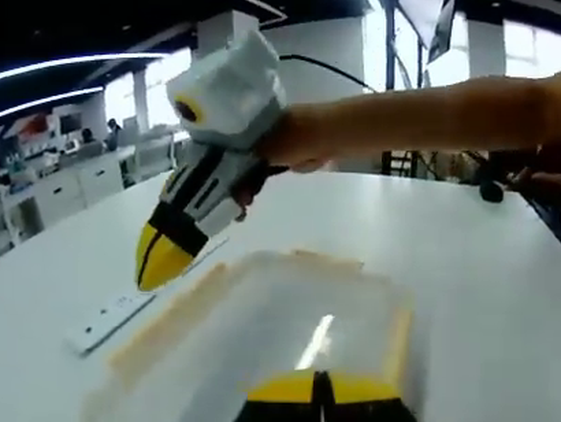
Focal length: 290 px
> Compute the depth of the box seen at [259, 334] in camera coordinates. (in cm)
25.8 centimeters.
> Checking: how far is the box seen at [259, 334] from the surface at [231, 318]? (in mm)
Somewhere around 40 millimeters.
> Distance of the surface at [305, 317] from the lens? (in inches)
Depth: 10.9 inches.
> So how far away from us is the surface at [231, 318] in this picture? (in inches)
11.2 inches from the camera.
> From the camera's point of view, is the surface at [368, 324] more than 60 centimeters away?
Nope.
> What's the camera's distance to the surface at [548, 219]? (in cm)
79.2 centimeters from the camera.
